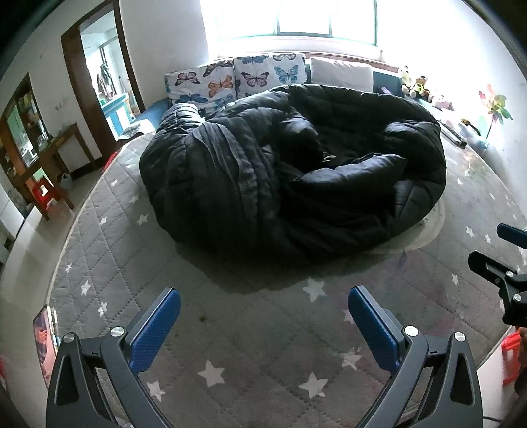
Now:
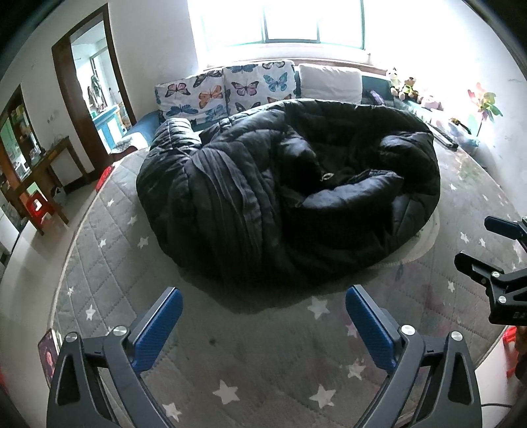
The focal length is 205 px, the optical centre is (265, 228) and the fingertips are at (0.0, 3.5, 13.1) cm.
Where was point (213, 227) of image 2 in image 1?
[208, 195]
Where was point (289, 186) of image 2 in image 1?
[288, 162]
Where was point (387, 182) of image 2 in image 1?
[389, 162]
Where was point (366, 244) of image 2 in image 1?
[368, 225]
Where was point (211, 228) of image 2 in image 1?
[206, 196]
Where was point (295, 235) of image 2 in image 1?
[294, 211]
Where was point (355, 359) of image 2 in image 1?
[351, 347]
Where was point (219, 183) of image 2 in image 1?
[217, 152]
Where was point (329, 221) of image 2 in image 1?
[329, 197]
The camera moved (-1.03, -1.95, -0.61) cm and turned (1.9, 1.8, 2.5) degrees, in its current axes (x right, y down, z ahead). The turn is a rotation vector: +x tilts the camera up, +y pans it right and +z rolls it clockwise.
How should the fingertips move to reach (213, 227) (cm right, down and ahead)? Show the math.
Match in image 1: (208, 195)
Lens distortion: small
Without the rotation = (208, 195) rotated by (-1.9, -1.8, -2.5) degrees = (200, 204)
Parallax in y = 204 - 227 = -23 px
Pixels from centre = 204 - 228 = -24 px
Depth = (focal length * move down - pixels from centre * move ahead) / parallax = (205 * (-1.95) - (-24) * (-0.61)) / (-23) = (-399.75 - 14.64) / (-23) = -414.39 / (-23) = 18.0 cm
Right of the camera = (x - centre x) * depth / focal length = (213 - 265) * 18.0 / 205 = -4.6 cm
Down from the camera = (y - centre y) * depth / focal length = (227 - 228) * 18.0 / 205 = -0.1 cm
From the fingertips = (right, down, depth) - fingertips = (-4.6, -0.1, 18.0) - (0.0, 3.5, 13.1) = (-4.6, -3.6, 4.9) cm
Between the fingers? no
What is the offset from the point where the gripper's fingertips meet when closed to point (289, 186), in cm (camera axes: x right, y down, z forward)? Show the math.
Match in image 1: (288, 162)
Lens distortion: too large to triangulate
Depth ≈ 23.7 cm
Right of the camera = (x - centre x) * depth / focal length = (289 - 265) * 23.7 / 205 = 2.8 cm
Down from the camera = (y - centre y) * depth / focal length = (186 - 228) * 23.7 / 205 = -4.9 cm
From the fingertips = (right, down, depth) - fingertips = (2.8, -4.9, 23.7) - (0.0, 3.5, 13.1) = (2.8, -8.4, 10.6) cm
Between the fingers? no
